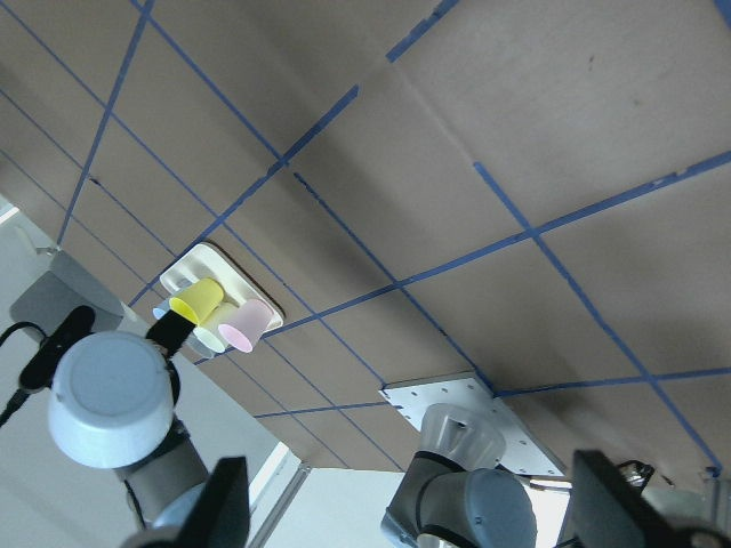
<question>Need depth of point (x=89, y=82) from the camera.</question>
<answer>~31.7 in</answer>
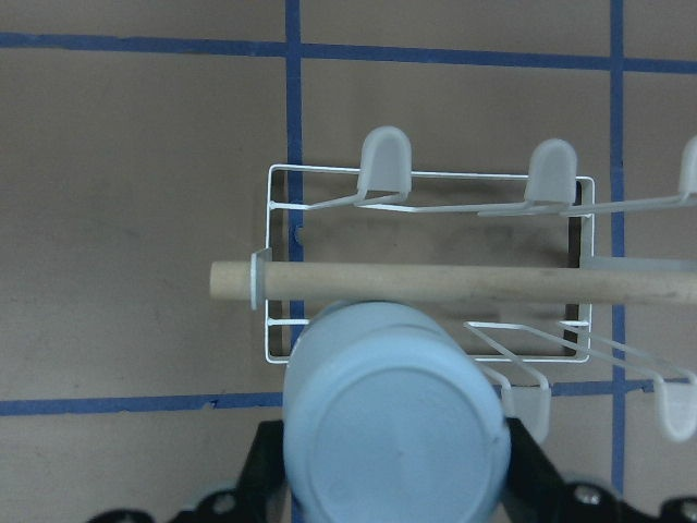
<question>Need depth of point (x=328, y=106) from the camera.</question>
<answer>~13.7 in</answer>
